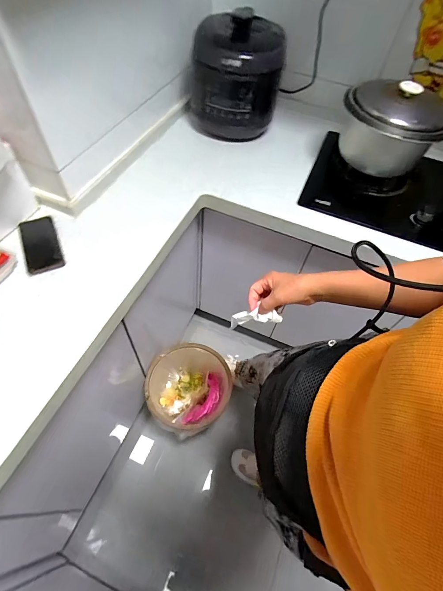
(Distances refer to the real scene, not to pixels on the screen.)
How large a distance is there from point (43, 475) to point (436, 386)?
6.738 feet

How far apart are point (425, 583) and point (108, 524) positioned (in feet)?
5.720

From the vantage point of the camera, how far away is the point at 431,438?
199mm

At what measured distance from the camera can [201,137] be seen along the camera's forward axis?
98.3cm

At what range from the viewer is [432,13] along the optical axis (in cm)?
84.5

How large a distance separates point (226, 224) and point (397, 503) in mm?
913

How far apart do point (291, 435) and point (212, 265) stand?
0.884 metres

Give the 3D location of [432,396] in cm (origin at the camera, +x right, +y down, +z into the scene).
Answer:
(14.9, 7.2, 21.1)

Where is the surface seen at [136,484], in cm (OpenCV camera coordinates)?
(-48.2, 107.4, 166.7)

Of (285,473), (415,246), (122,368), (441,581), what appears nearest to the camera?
(441,581)

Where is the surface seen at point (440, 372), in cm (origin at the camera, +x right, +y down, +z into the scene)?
(15.7, 5.5, 21.4)

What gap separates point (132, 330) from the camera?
4.290 feet

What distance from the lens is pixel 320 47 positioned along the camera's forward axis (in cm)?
93.1

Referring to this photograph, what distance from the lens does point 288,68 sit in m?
1.027

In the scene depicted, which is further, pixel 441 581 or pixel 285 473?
pixel 285 473

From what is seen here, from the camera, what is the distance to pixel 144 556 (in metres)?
1.440

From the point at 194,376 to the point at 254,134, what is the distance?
2.882 feet

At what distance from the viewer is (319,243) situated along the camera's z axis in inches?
31.97

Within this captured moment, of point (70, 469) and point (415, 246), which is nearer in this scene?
point (415, 246)

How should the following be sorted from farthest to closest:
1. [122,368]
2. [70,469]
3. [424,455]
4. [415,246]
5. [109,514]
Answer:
[70,469] > [109,514] > [122,368] > [415,246] > [424,455]

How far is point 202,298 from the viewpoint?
1.346 metres

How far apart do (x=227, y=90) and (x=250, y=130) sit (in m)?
0.140

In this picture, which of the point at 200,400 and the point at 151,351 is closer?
the point at 200,400
